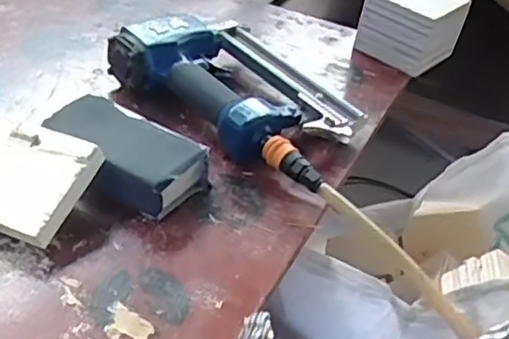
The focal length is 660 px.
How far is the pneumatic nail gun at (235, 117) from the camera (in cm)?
66.0
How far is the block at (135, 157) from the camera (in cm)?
57.4
